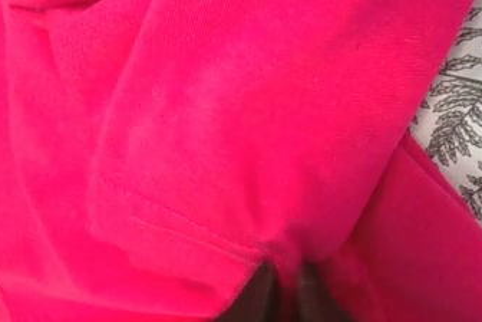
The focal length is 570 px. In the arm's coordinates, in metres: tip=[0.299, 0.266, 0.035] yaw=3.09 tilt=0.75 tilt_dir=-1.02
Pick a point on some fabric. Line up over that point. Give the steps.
Fabric: pixel (132, 76)
Spot straight below the gripper: (316, 252)
Error right in the image: about -0.032 m
Error up in the image: about 0.050 m
Image right, in the arm's axes = (cos(yaw), sin(yaw)) = (cos(3.09), sin(3.09)) = (-0.999, 0.052)
Image up, in the arm's axes = (-sin(yaw), cos(yaw)) = (-0.052, -0.999)
Move = error right * image right + error up * image up = -0.032 * (-0.999, 0.052) + 0.050 * (-0.052, -0.999) = (0.029, -0.052) m
Goal = tip + move = (0.299, 0.266) + (0.029, -0.052) = (0.328, 0.214) m
Length of the move = sqrt(0.029^2 + (-0.052)^2) = 0.060 m
Lined up to begin with (within 0.02 m)? 0.060 >= 0.02, so no
